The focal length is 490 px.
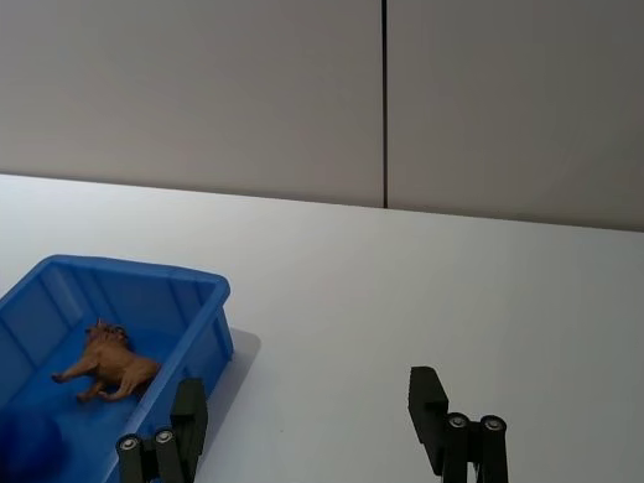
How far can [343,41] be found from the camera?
46.8 centimetres

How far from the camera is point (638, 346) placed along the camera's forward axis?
0.375 m

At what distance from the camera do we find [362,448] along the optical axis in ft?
1.061

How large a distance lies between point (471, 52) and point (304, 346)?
0.293m

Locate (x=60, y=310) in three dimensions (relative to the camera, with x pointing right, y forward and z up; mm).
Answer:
(-233, 417, -61)

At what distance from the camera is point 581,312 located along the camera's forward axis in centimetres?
40.7

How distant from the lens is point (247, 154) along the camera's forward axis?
0.579 meters

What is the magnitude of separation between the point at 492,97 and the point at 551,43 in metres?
0.061

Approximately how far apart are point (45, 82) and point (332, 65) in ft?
1.242

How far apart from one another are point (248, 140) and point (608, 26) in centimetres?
35.4

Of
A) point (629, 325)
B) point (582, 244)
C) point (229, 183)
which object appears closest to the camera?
point (629, 325)

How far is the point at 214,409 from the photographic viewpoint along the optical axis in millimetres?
356

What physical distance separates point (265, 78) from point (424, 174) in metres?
0.194

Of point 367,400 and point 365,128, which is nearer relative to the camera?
point 367,400

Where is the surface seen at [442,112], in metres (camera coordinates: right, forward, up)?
(0.115, 0.480, 0.124)

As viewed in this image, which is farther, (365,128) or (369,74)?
(365,128)

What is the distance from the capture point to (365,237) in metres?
0.514

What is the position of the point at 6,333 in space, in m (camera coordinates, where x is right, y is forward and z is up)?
(-0.249, 0.366, -0.073)

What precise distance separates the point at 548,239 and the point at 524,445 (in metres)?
0.232

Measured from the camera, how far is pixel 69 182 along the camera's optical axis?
66.4 centimetres

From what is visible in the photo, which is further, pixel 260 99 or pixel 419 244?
pixel 260 99

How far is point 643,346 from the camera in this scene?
37.5 centimetres

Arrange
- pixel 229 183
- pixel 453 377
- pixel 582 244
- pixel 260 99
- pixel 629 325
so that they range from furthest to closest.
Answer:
pixel 229 183
pixel 260 99
pixel 582 244
pixel 629 325
pixel 453 377
